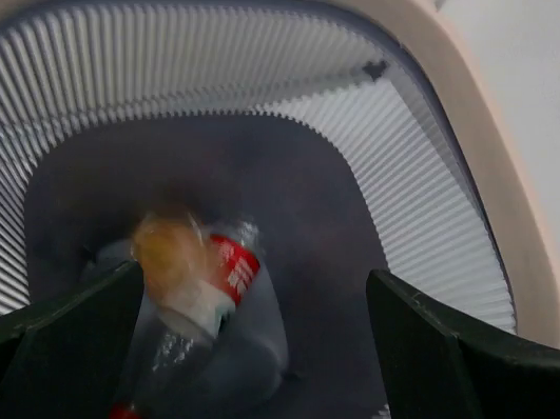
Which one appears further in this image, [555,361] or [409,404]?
[409,404]

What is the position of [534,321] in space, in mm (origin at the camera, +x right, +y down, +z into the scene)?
(123, 55, 200)

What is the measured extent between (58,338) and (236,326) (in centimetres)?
34.0

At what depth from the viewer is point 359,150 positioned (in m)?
0.619

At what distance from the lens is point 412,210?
60.5 cm

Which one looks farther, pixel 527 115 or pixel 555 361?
pixel 527 115

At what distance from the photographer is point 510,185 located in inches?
8.49

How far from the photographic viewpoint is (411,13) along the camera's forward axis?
24.4cm

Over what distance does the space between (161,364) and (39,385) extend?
31.8 cm

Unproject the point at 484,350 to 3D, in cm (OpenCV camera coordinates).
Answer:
(3.7, 2.5, 7.4)

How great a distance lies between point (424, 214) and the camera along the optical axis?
611 millimetres

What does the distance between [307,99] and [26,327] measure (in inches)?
22.18

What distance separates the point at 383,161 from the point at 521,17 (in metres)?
0.250

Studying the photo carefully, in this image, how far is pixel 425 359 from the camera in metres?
0.093

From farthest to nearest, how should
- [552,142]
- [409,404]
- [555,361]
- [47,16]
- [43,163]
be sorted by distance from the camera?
[552,142] > [43,163] > [47,16] > [409,404] > [555,361]

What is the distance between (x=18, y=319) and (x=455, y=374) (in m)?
0.092

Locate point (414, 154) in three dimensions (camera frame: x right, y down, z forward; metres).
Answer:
(0.211, -0.086, 0.659)

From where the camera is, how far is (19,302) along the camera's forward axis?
0.236 meters

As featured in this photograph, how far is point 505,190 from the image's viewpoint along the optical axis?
0.717 ft

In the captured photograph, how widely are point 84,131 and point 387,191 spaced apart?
17.66 inches

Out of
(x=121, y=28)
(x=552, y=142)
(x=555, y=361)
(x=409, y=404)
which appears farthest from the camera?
(x=552, y=142)

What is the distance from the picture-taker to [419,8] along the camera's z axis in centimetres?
24.1

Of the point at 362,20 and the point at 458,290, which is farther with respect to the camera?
the point at 458,290
